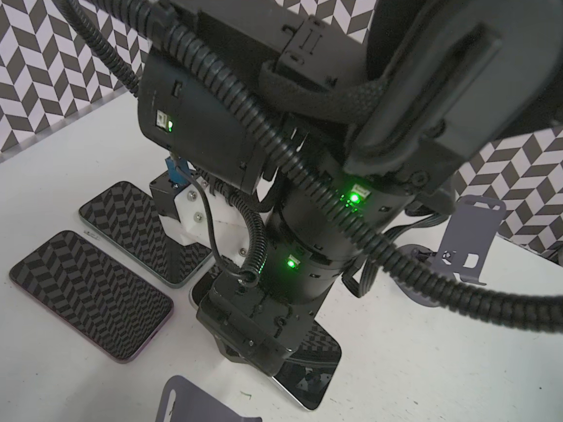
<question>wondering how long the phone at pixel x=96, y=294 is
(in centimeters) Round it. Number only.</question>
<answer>15</answer>
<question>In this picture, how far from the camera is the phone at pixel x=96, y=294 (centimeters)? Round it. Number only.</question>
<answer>31</answer>
